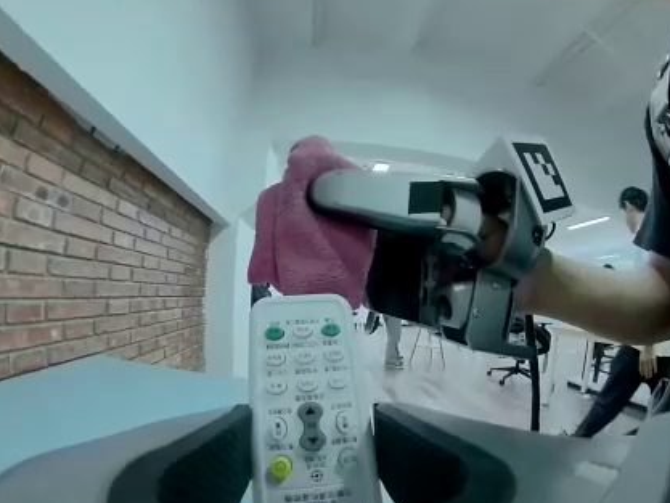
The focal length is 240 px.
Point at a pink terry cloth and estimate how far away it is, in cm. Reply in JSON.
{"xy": [307, 253], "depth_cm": 13.5}
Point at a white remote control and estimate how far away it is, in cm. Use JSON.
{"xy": [317, 415], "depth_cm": 8.4}
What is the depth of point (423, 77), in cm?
162.3
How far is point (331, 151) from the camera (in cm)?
15.1
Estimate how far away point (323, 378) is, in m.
0.09
